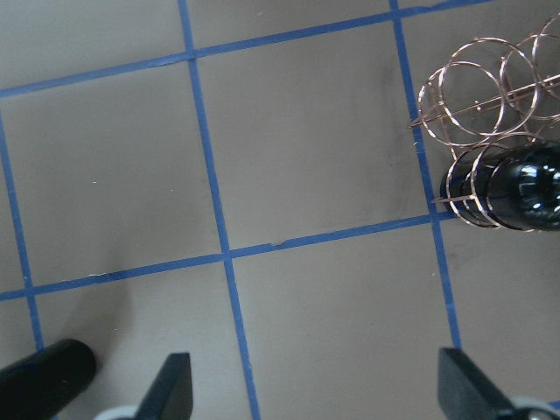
How far does the spot at pixel (536,62) lie from the point of view of this shot? Answer in centimeters. No need to be exact. Digits only. Answer: 46
What's the depth of the spot at pixel (334,14) in this frame? Answer in centimeters. No need to be exact. Digits only. Answer: 47
Depth estimate for the spot at pixel (471,327), please. Answer in centimeters. No need to be exact. Digits only. Answer: 47
Please tell me the depth of the spot at pixel (305,23) as seen from the camera. Answer in centimeters. No need to be exact. Digits only. Answer: 47
